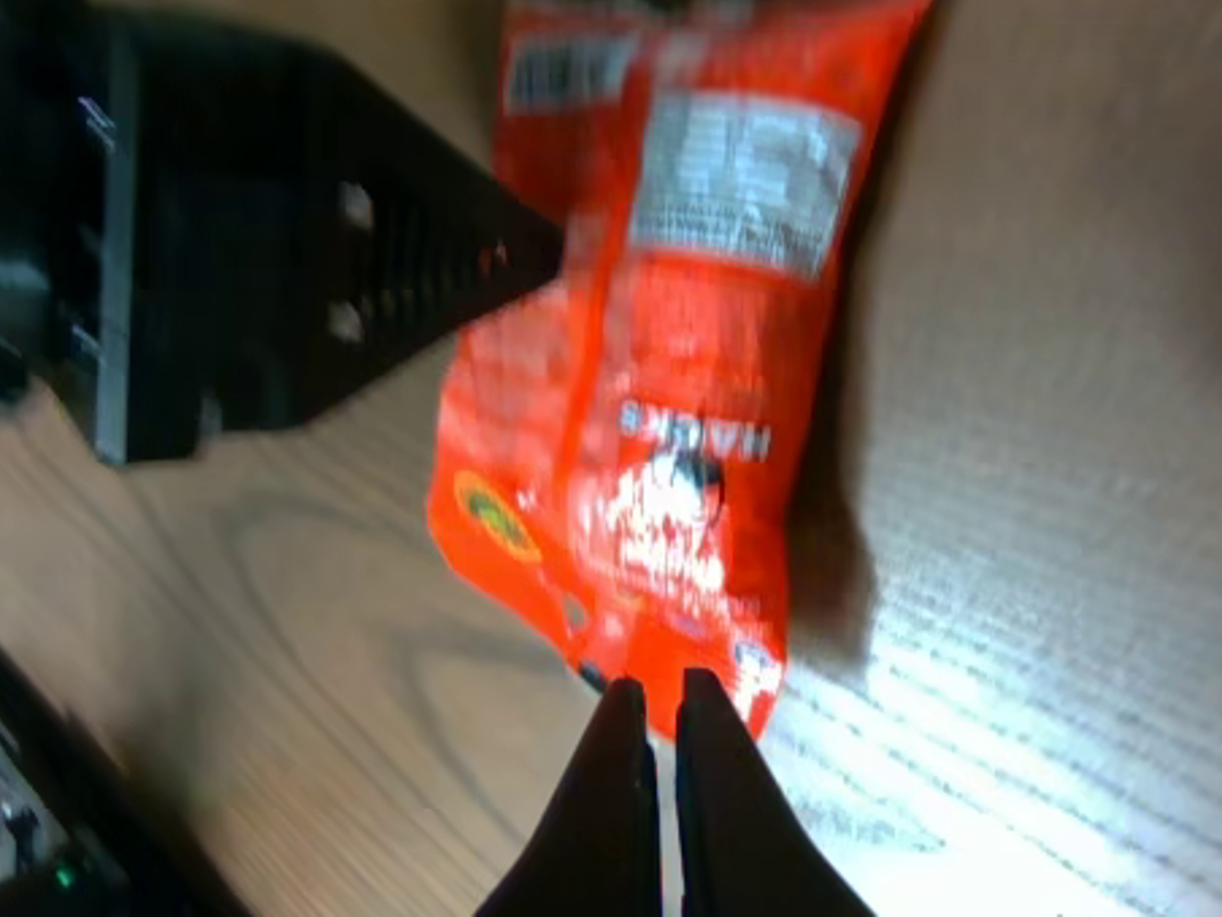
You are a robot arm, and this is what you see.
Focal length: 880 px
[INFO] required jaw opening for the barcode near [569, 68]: 17 mm
